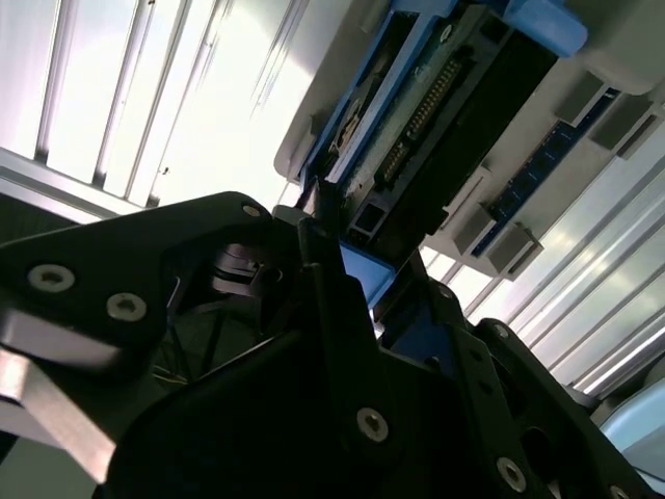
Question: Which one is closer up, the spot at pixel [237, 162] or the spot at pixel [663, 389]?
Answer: the spot at pixel [237, 162]

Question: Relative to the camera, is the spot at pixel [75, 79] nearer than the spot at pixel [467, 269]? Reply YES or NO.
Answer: YES

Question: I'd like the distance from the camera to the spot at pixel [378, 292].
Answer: ~12.8 cm

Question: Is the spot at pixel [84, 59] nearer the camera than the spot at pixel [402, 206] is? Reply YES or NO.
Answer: NO

